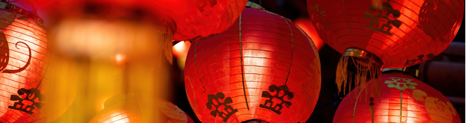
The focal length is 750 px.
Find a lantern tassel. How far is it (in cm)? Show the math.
Pixel: (358, 71)
Edges: (337, 65), (380, 75)
Span in pixels = √((380 - 337)² + (75 - 65)²) = 44 px
Actual span ≈ 8.6 cm
Distance from the camera = focal length × actual span / span in pixels = 750 × 8.6 / 44 = 146.6 cm
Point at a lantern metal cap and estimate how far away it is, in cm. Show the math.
Pixel: (362, 54)
Edges: (344, 50), (383, 62)
Span in pixels = √((383 - 344)² + (62 - 50)²) = 41 px
Actual span ≈ 7.8 cm
Distance from the camera = focal length × actual span / span in pixels = 750 × 7.8 / 41 = 142.7 cm
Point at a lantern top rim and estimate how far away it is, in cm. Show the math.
Pixel: (405, 71)
Edges: (382, 69), (418, 72)
Span in pixels = √((418 - 382)² + (72 - 69)²) = 36 px
Actual span ≈ 8.9 cm
Distance from the camera = focal length × actual span / span in pixels = 750 × 8.9 / 36 = 185.4 cm
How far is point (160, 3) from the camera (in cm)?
113.8
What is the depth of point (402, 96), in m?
1.649
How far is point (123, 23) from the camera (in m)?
1.128
